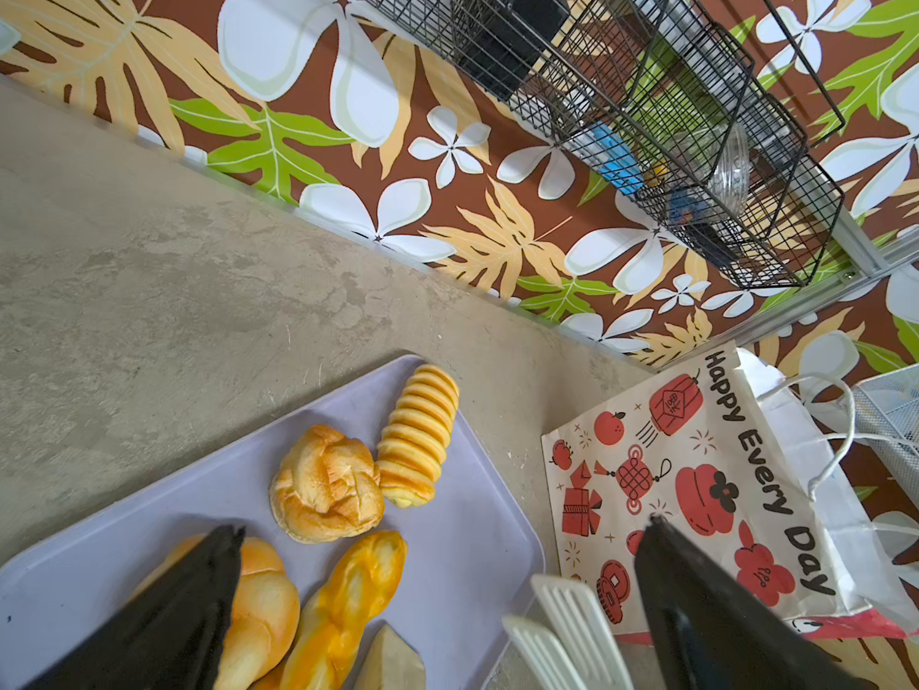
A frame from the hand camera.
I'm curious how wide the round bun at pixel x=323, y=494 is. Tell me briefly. 8.5 centimetres, roughly.
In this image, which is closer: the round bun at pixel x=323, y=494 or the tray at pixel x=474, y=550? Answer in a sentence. It looks like the round bun is nearer.
